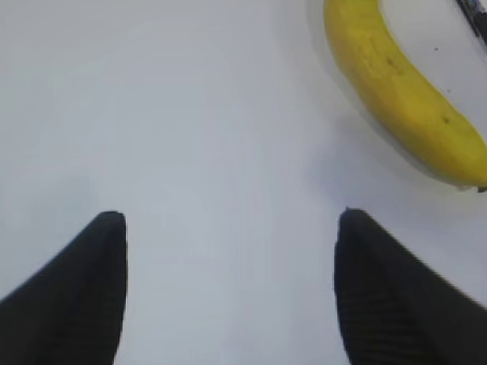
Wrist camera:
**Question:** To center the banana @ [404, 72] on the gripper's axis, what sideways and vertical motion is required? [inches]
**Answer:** right: 4 in / down: 1 in

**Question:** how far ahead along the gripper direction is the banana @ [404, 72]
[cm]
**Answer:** 23 cm

